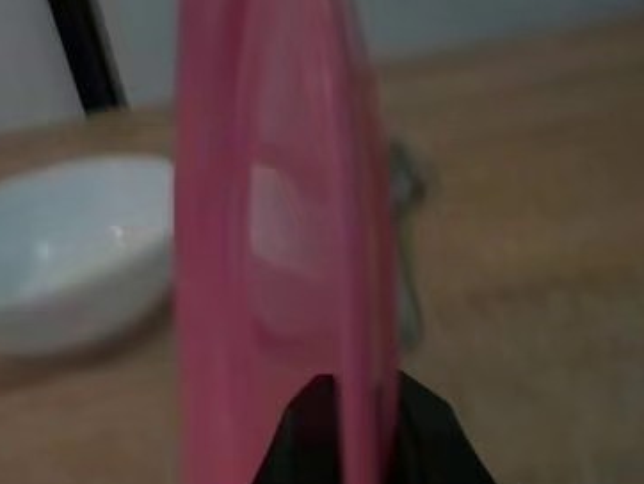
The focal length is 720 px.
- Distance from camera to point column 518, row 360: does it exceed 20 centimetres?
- Yep
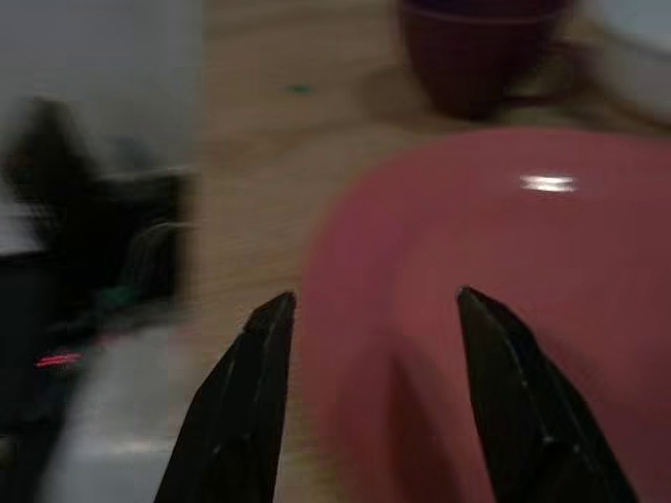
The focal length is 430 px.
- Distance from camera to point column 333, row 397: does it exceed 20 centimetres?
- Nope
